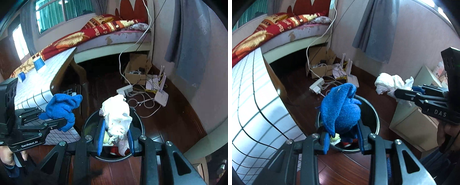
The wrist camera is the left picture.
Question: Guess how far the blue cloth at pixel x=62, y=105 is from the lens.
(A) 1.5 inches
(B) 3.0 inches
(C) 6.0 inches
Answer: C

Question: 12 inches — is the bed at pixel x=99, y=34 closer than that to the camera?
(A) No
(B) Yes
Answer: A

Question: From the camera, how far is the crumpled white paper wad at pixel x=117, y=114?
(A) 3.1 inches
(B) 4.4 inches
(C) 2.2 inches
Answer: B

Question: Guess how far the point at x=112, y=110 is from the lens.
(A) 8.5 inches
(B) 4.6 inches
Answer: B

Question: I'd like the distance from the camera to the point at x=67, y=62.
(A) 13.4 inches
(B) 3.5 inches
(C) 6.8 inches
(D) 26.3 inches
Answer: A

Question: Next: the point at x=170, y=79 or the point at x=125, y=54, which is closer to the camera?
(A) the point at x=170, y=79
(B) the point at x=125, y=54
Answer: A

